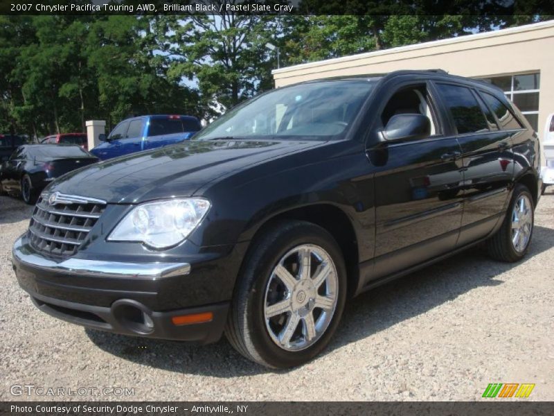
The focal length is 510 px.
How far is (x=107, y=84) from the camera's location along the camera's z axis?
90.9 ft

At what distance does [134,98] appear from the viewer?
28.5 meters

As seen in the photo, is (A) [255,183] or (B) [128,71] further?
(B) [128,71]

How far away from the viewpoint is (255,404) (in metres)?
2.49

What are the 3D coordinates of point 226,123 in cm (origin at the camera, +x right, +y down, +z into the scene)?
(-42, -70, 422)

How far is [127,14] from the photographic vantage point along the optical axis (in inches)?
1153

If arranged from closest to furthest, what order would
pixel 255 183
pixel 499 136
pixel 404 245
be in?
pixel 255 183, pixel 404 245, pixel 499 136

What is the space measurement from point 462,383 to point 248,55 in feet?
94.4

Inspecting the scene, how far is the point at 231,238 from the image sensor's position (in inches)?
97.7

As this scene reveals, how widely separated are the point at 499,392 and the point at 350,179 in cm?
138

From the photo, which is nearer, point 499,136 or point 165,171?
point 165,171

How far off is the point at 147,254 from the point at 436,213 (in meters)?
2.17

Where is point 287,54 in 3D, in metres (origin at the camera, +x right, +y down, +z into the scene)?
(0.66, -9.42, 31.20)

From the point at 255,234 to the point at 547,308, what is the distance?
2403 millimetres

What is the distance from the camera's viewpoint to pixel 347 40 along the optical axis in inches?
1267

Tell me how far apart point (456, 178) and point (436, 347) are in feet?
4.49

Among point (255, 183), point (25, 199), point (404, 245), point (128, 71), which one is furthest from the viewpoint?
point (128, 71)

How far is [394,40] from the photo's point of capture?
30.1 m

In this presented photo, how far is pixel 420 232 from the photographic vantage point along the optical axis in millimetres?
3553

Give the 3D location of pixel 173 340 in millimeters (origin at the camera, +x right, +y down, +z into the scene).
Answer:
(-505, 644, 2480)

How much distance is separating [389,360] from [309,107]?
1.81m

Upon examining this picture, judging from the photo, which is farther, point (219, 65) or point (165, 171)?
point (219, 65)

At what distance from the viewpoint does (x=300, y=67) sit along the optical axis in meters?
19.4
